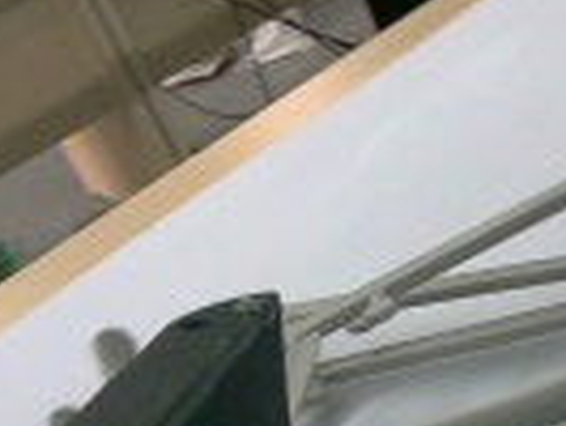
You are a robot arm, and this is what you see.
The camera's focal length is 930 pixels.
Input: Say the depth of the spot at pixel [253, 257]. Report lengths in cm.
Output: It's 43.2 centimetres away.
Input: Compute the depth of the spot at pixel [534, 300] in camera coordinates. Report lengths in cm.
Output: The spot at pixel [534, 300] sits about 32.7 centimetres away.
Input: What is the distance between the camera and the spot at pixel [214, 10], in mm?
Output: Around 1721 millimetres.
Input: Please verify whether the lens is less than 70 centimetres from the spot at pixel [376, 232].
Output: yes
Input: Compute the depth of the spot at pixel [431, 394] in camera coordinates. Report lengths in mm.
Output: Roughly 307 millimetres.
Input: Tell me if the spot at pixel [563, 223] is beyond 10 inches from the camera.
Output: yes
